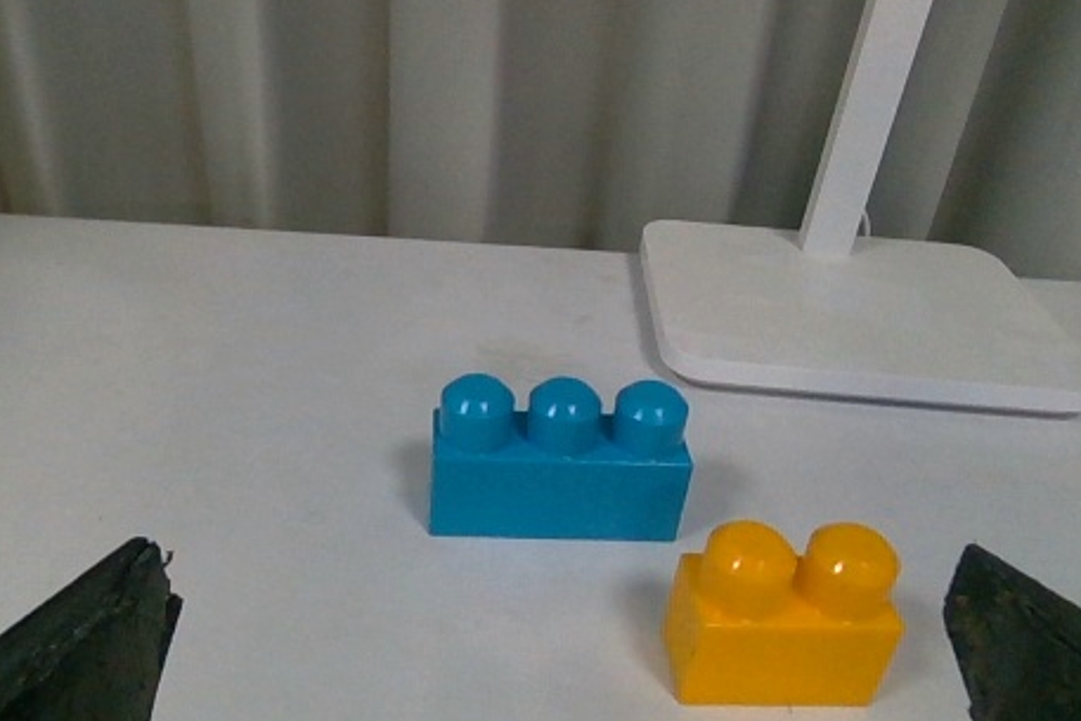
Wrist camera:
Scanning the photo from its left edge to its right, does the centre come after or before the yellow block at <774, 625>?
Before.

Dragging the yellow block at <774, 625> to the left in the image: away from the centre or toward the centre?
Toward the centre.

